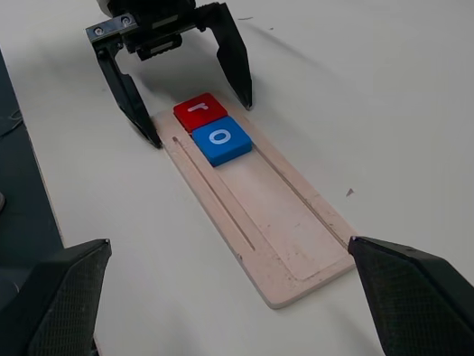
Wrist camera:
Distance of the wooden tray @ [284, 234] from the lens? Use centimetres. The wooden tray @ [284, 234] sits about 19.0 centimetres away.
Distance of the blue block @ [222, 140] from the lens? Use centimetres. The blue block @ [222, 140] sits about 23.0 centimetres away.
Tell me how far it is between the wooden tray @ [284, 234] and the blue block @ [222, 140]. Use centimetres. About 7.7 centimetres.
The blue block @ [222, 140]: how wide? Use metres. Probably around 0.030 metres.
